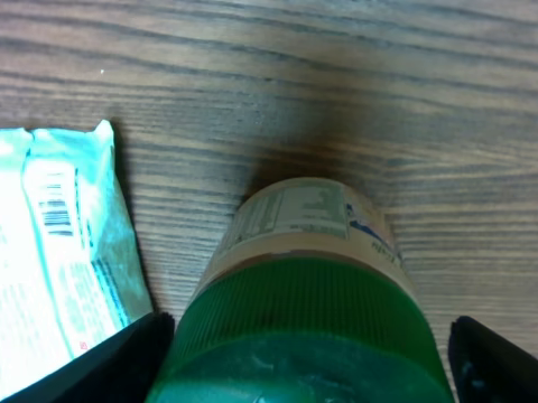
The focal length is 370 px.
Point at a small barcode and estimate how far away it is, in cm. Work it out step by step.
Position in the image: (53, 205)
Edges: (49, 176), (58, 235)
Size in the image = √((58 - 49)² + (235 - 176)²) = 60 px
Real size ≈ 2.1 cm
Distance from the camera = focal length · real size / size in the image = 370 · 2.1 / 60 = 12.9 cm
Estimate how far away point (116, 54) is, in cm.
12.4
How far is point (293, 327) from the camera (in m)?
0.062
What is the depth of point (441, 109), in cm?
12.9
